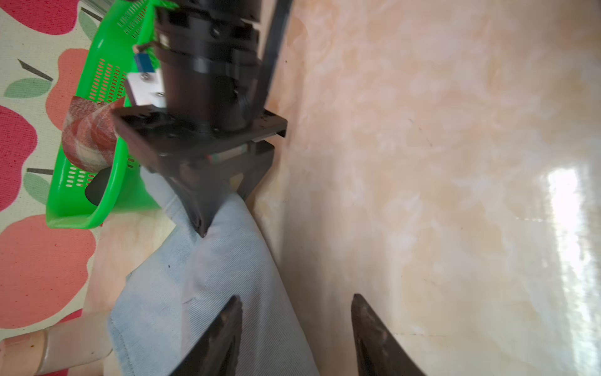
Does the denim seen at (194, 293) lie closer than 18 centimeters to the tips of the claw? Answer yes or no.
yes
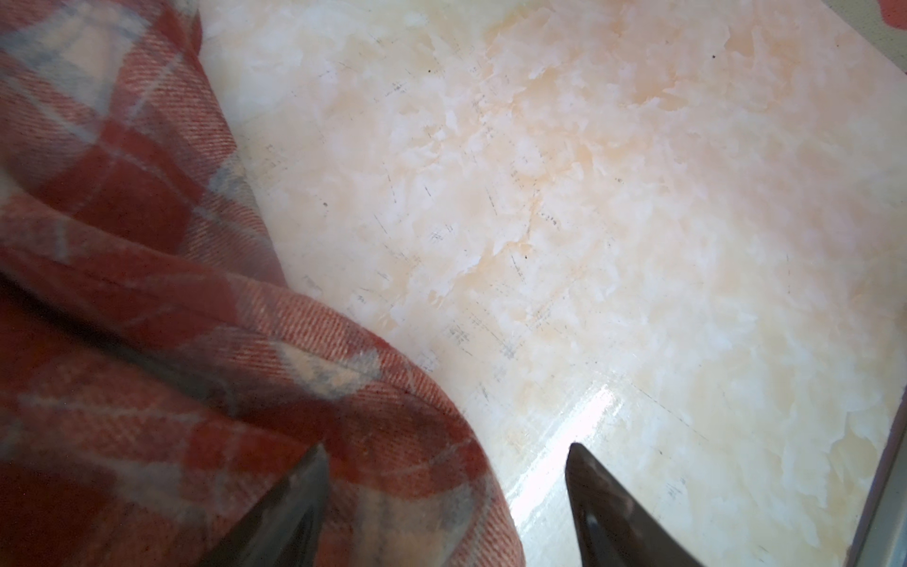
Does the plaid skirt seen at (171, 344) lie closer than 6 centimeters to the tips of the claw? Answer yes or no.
no
